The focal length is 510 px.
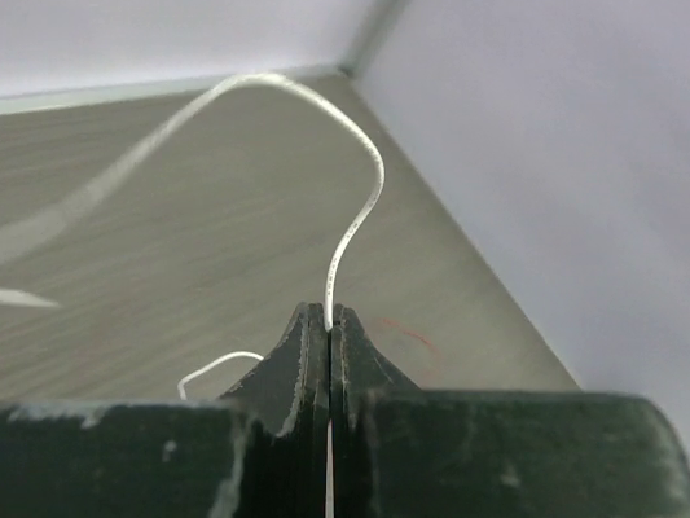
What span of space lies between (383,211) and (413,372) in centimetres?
23.7

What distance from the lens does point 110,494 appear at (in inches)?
1.20

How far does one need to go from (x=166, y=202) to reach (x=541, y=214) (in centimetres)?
51.9

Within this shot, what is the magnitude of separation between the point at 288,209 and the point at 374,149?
0.195 metres

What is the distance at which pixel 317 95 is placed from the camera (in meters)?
0.773

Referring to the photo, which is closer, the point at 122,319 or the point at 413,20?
the point at 122,319

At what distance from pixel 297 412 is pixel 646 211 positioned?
69.7cm

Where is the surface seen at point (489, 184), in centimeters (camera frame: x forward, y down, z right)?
(78.8, -11.5, 22.4)

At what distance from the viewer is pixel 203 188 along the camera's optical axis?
23.68 inches

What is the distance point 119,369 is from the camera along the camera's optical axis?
1.487ft

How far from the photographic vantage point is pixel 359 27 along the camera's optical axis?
2.742 feet

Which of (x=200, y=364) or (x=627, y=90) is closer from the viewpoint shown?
(x=200, y=364)

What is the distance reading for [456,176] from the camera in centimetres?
82.4

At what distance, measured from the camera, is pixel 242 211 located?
2.000 ft

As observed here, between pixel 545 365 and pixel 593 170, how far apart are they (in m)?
0.275

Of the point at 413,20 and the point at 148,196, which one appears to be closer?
the point at 148,196

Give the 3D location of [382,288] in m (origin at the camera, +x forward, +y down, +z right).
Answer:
(0.648, 0.037, 0.047)

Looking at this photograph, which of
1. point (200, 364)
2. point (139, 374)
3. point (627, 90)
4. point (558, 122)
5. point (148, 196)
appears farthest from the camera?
point (558, 122)

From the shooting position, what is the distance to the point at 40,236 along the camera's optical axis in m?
0.482

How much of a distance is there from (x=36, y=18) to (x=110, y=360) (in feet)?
1.167

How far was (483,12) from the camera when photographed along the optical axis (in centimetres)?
71.2

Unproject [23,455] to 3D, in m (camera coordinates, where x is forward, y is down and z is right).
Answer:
(0.032, 0.012, -0.020)

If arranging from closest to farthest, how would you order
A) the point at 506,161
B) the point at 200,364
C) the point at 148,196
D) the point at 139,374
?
the point at 139,374 → the point at 200,364 → the point at 148,196 → the point at 506,161
